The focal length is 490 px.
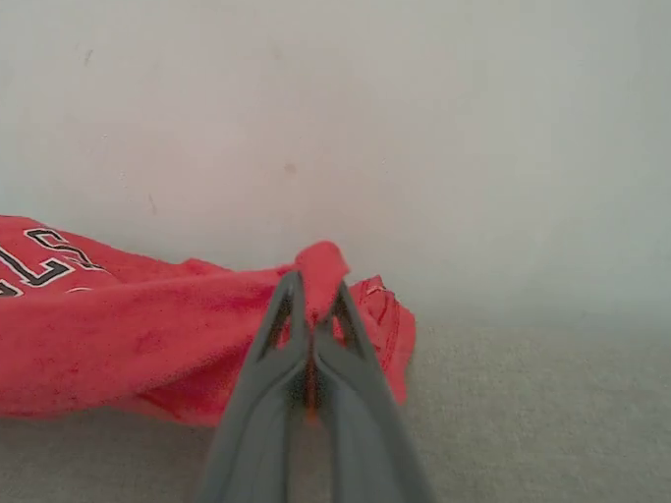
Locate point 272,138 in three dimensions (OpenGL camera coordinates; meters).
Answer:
(-0.048, 0.087, -0.366)

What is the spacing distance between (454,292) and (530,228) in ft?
0.287

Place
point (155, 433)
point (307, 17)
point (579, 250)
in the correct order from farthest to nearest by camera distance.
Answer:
point (579, 250), point (307, 17), point (155, 433)

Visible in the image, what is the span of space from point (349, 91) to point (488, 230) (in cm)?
16.0

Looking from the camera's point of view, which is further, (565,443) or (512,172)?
(512,172)

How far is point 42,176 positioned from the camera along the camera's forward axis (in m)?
0.409

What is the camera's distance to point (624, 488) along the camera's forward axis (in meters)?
0.227

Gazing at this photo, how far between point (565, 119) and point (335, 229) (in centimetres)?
19.0

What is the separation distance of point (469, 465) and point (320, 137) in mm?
237

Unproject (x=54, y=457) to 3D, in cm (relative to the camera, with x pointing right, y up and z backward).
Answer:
(-12.7, -9.3, -21.7)

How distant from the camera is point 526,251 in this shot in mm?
408

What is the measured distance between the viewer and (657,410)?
267mm

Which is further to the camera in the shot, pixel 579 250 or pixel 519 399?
pixel 579 250

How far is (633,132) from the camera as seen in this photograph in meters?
0.338

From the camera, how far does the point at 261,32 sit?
0.319m

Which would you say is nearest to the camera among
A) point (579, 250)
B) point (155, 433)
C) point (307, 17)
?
point (155, 433)

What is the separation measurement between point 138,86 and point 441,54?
221 millimetres

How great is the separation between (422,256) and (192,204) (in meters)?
0.203

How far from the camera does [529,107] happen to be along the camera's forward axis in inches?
13.18

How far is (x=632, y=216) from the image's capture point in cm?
37.8

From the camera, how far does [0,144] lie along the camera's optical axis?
0.393 meters

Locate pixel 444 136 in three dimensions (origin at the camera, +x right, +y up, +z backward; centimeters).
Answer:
(7.9, 8.4, -35.3)

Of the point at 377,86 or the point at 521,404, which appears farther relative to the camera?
the point at 377,86
